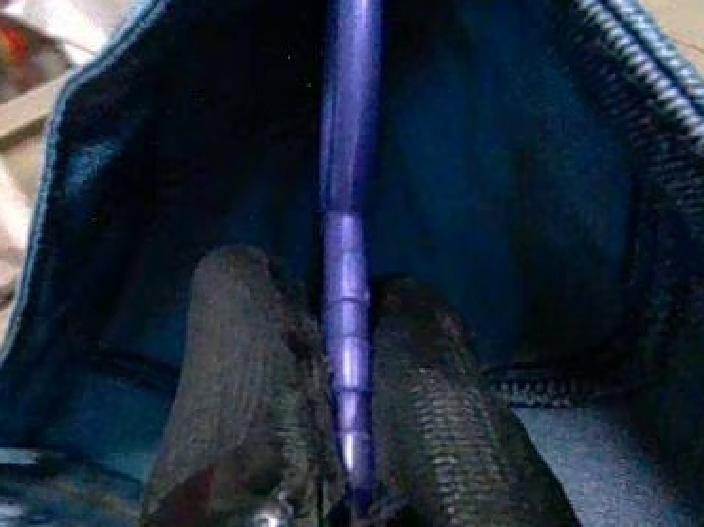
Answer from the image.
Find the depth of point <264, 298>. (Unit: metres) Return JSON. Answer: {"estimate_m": 0.079}
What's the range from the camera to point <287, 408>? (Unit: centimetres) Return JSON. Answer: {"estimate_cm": 6.5}
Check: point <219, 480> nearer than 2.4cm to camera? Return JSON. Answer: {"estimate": false}
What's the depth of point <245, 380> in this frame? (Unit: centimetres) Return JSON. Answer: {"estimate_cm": 6.8}
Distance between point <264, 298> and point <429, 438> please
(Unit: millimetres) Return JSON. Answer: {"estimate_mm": 24}
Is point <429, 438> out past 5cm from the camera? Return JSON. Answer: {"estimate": true}
